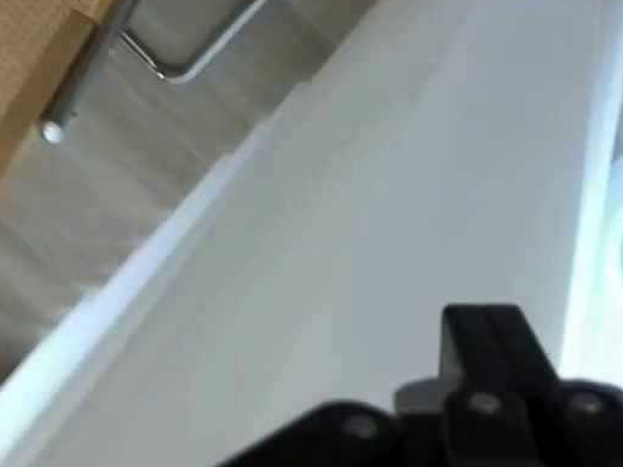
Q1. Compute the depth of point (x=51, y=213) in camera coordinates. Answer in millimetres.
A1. 1801

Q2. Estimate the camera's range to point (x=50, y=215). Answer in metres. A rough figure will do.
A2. 1.81

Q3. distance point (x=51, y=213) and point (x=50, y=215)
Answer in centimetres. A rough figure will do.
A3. 1

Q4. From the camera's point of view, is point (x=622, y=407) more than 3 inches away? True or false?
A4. true

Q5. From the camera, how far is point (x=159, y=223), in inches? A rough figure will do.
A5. 68

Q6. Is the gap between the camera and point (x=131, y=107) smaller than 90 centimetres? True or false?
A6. false

